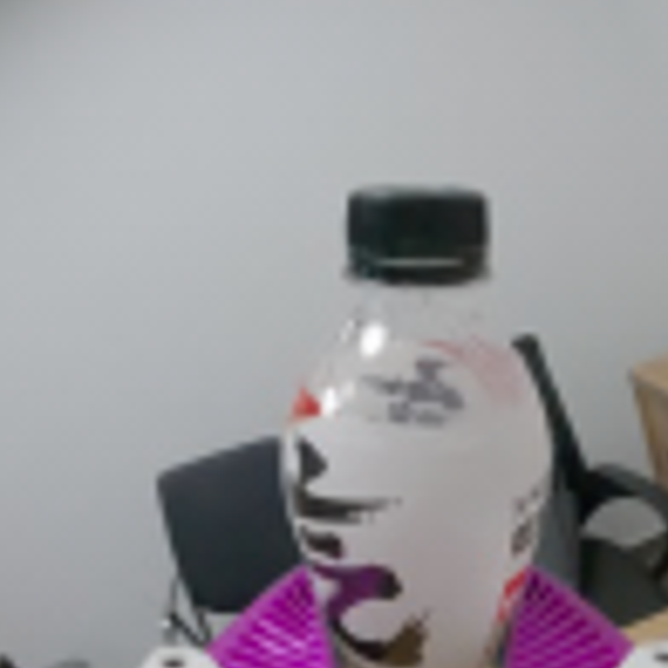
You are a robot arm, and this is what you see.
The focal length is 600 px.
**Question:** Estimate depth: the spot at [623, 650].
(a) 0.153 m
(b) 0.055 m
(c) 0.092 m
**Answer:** c

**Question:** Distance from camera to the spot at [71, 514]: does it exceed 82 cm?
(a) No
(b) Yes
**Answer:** b

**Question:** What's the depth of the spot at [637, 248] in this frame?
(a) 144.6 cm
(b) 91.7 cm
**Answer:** a

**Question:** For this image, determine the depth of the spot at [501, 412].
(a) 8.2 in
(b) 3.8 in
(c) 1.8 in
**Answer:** b

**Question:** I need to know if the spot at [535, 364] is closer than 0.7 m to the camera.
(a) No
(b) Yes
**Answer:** a

